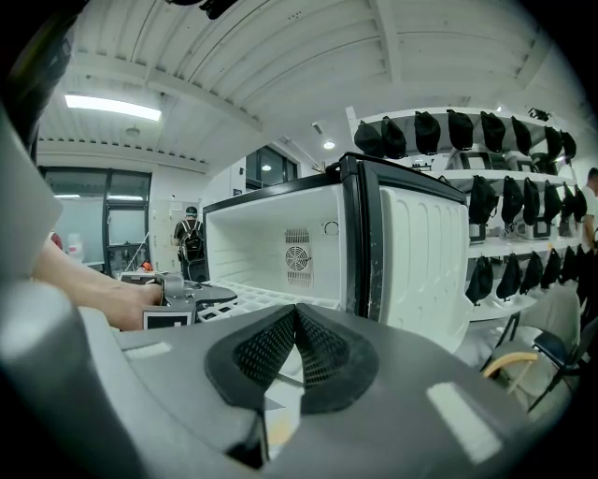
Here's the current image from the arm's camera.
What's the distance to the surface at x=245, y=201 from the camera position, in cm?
around 31.9cm
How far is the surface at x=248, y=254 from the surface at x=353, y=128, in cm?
around 109.4cm
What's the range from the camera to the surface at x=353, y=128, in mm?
around 848mm
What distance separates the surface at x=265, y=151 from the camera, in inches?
around 210.7in
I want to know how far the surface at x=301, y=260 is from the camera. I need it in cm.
around 50.9cm
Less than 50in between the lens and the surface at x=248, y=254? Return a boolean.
true
